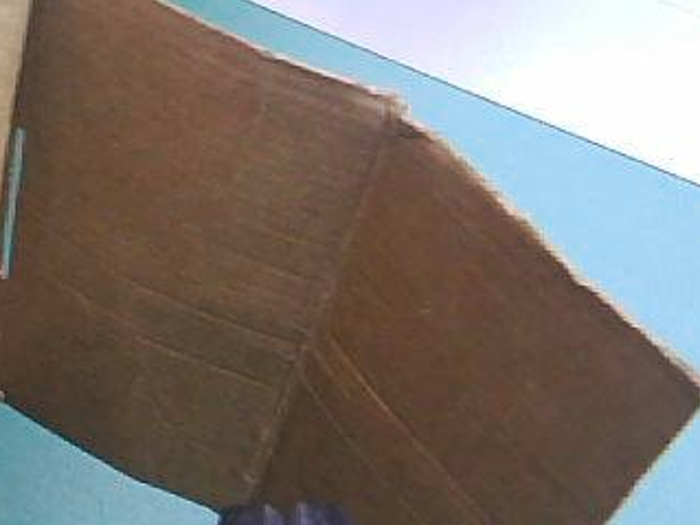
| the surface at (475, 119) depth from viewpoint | 68.2 cm. |
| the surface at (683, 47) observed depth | 234.4 cm. |
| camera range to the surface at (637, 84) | 221.5 cm. |
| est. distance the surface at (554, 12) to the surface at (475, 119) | 170.6 cm. |
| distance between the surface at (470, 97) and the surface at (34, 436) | 36.6 cm. |
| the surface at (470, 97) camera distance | 69.6 cm. |
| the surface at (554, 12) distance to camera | 229.8 cm. |
